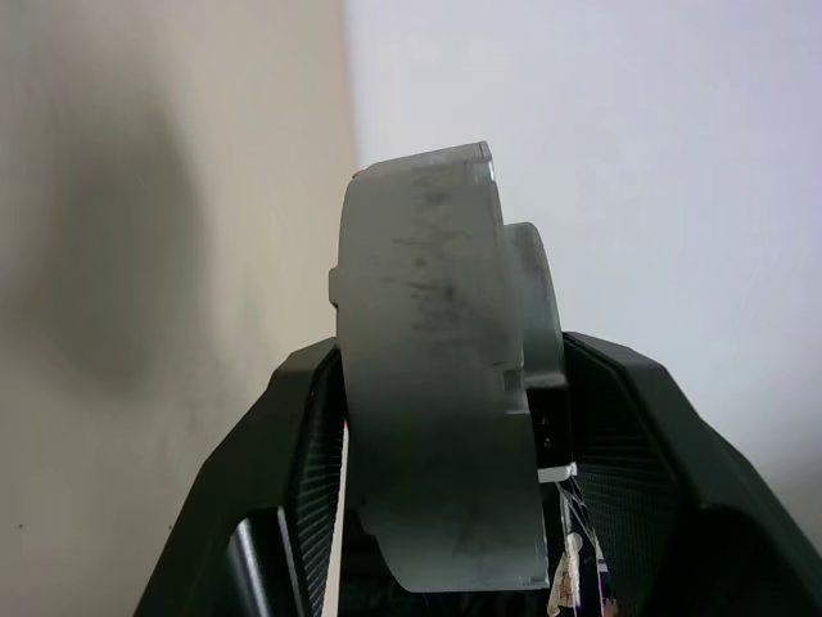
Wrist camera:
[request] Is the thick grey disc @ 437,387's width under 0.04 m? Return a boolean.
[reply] true
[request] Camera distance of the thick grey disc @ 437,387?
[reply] 0.078 m
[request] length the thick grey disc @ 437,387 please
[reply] 0.081 m
